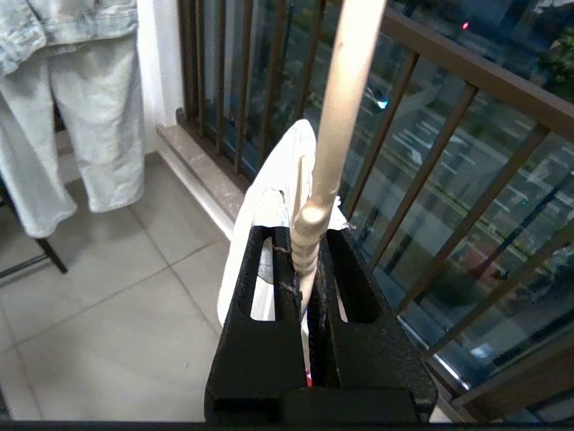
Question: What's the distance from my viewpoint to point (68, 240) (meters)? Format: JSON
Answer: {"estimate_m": 1.537}

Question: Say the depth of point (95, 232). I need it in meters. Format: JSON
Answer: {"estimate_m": 1.572}

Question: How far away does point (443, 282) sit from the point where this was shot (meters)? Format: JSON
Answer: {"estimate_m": 0.900}

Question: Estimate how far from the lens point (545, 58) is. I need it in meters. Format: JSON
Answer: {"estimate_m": 0.597}

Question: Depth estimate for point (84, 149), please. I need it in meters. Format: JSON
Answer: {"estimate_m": 1.019}

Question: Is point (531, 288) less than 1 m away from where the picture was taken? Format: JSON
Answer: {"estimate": true}

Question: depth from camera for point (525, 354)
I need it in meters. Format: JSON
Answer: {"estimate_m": 0.806}

